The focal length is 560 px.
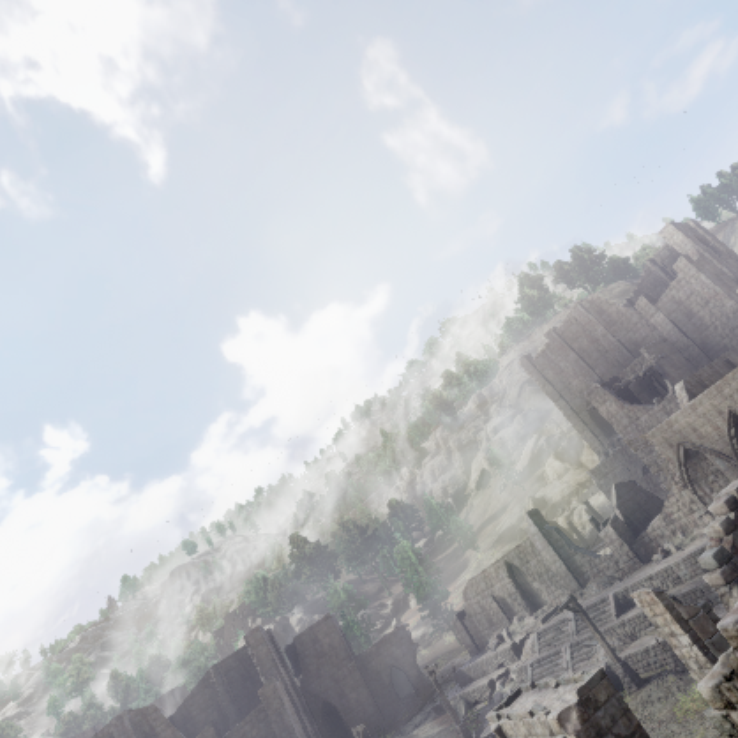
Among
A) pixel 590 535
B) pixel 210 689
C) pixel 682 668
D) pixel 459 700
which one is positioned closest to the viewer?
pixel 682 668

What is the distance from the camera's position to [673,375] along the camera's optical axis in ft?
154

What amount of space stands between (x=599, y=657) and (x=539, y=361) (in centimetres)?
3415

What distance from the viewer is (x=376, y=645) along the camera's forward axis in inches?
2330

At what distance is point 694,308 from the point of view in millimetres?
51079

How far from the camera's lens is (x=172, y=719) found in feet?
171

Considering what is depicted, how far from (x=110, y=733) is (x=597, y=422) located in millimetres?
50382

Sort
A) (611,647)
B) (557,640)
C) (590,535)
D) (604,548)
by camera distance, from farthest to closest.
(590,535) > (604,548) > (557,640) > (611,647)

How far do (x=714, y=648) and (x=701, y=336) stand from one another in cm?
3927

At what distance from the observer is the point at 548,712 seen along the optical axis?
777 inches

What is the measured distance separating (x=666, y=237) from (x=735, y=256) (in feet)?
22.4

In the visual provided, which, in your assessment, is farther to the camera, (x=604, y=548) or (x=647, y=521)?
(x=604, y=548)

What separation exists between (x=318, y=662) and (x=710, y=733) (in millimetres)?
39915

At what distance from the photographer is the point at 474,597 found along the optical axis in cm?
5198

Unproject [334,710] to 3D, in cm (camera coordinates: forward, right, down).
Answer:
(6130, -370, 3328)

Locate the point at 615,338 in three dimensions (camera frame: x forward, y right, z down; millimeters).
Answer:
(56875, 23957, -3571)

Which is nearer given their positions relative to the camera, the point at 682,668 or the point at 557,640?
the point at 682,668

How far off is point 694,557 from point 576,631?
32.3ft

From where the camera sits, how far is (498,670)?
46477mm

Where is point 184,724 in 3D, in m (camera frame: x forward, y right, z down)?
(52.22, -16.07, 29.92)

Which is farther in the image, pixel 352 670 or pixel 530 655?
pixel 352 670

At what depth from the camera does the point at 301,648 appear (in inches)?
2294

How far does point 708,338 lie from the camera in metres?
51.0
